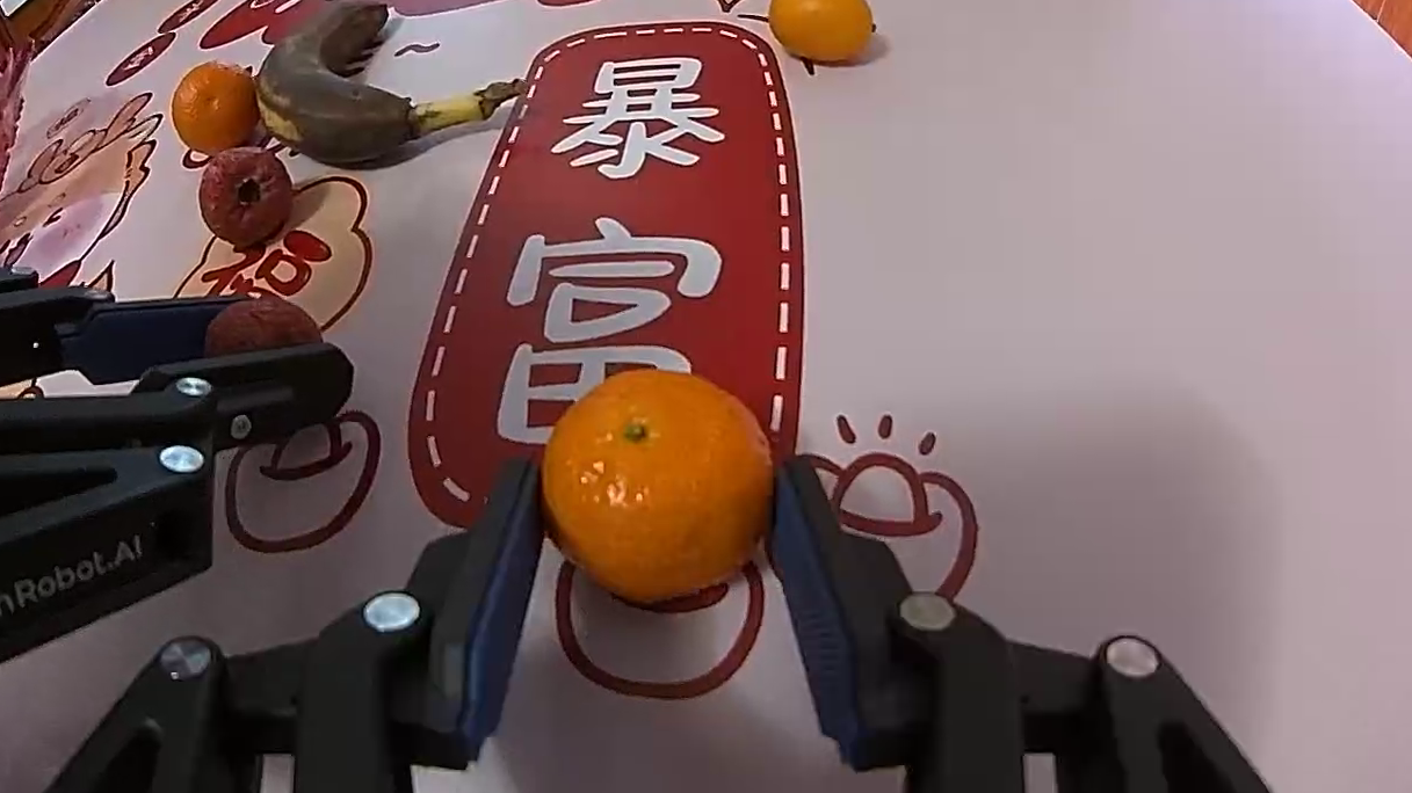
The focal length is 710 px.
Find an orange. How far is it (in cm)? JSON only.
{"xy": [656, 465], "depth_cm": 10.5}
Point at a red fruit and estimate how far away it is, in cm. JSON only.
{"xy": [244, 193], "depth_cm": 20.0}
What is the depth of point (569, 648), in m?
0.122
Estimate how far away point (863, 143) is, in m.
0.209
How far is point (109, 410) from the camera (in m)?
0.089
